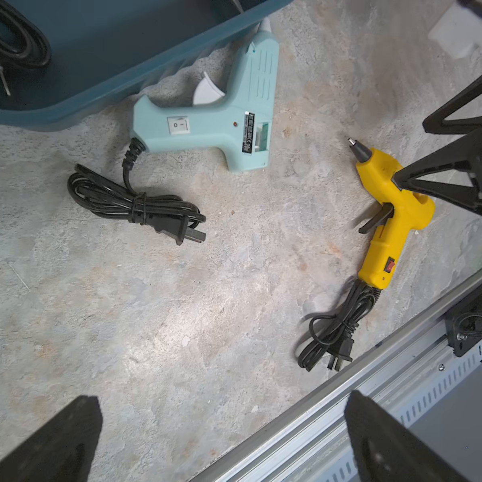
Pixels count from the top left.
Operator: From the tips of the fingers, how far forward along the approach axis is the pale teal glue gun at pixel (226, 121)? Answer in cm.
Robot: 16.5cm.
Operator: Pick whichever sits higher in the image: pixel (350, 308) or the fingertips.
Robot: Pixel (350, 308).
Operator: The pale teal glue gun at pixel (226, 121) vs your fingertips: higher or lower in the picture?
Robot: Higher.
